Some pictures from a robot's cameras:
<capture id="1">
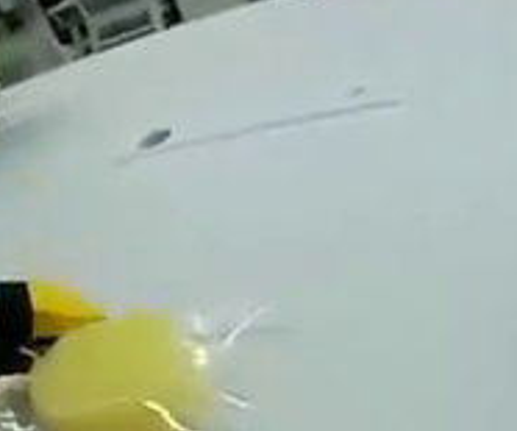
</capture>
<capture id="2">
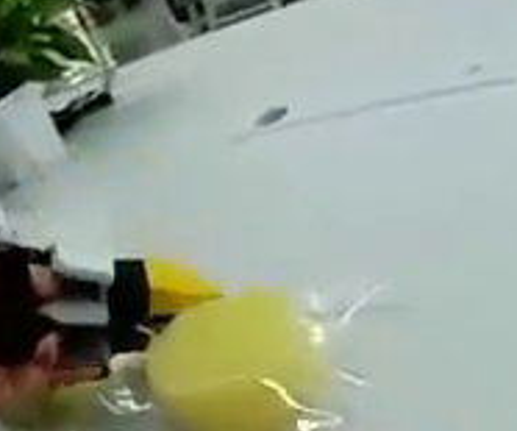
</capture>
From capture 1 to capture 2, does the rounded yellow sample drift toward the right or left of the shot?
right

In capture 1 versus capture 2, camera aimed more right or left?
right

